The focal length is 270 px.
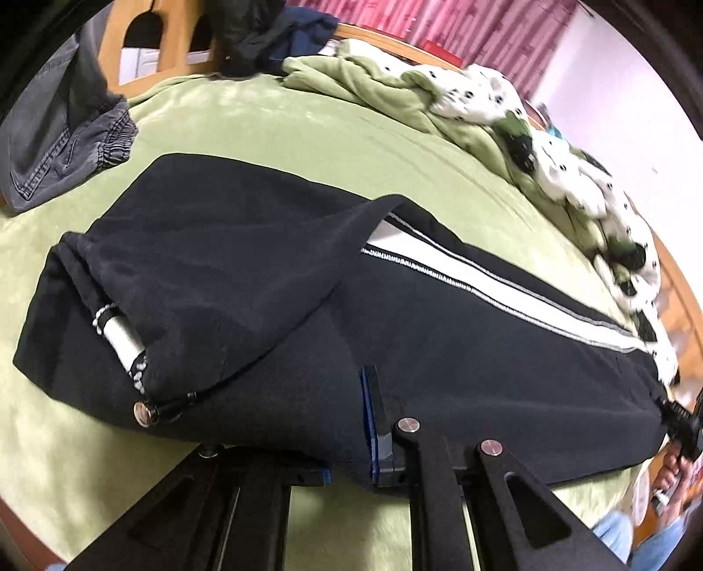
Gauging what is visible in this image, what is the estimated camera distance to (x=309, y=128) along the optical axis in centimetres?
36.1

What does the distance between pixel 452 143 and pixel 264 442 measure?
0.807 metres

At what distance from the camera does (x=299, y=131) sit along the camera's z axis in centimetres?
34.2

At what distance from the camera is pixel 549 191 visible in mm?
572

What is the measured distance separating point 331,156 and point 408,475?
0.350m

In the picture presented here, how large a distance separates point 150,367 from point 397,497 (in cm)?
12.8

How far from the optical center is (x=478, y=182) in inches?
18.87

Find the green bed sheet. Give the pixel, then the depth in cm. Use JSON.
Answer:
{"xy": [286, 132], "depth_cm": 32.8}

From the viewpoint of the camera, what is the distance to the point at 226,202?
15.7 cm

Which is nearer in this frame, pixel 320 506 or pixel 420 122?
pixel 320 506

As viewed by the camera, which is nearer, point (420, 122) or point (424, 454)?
point (424, 454)

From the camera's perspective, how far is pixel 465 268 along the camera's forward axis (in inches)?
8.91

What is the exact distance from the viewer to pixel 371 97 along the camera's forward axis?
55.1 cm

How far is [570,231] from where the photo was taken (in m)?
0.625

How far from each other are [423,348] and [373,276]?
0.056 metres

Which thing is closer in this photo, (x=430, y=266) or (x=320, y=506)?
(x=320, y=506)

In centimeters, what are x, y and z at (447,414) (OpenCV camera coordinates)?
(5.3, 5.8, 12.6)

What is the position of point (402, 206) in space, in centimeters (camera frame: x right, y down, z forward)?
(4.9, -8.7, 22.6)
